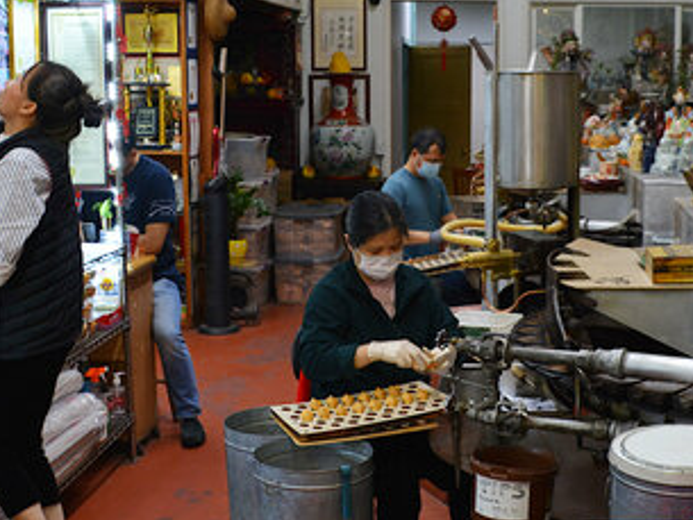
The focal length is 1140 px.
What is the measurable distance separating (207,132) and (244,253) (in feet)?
3.01

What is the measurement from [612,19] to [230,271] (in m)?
4.34

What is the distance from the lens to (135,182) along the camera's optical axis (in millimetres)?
5652

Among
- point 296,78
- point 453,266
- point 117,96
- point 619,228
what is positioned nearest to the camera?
point 453,266

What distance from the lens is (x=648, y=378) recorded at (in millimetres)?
2886

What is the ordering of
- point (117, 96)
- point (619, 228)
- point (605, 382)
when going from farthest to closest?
point (619, 228) → point (117, 96) → point (605, 382)

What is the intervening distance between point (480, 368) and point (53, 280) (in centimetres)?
127

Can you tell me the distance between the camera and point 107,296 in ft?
16.9

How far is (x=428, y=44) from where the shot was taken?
1338 centimetres

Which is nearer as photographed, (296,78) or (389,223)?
(389,223)

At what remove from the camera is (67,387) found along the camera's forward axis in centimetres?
470

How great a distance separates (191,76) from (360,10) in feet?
8.78

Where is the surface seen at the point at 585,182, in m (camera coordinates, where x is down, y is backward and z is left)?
(-0.47, -6.90, -1.47)

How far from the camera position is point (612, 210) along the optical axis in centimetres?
684

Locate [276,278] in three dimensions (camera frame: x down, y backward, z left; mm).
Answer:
(144, -9078, 552)

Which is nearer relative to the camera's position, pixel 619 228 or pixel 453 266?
pixel 453 266

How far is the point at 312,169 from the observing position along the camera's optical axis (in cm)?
1008

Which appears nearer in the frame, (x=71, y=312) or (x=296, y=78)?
(x=71, y=312)

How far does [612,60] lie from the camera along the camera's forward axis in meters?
10.1

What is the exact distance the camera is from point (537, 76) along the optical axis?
12.9ft

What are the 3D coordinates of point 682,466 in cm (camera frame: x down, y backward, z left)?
(47, -253, -76)

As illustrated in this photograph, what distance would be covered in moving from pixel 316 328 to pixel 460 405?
476mm

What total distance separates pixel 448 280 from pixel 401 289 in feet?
7.43
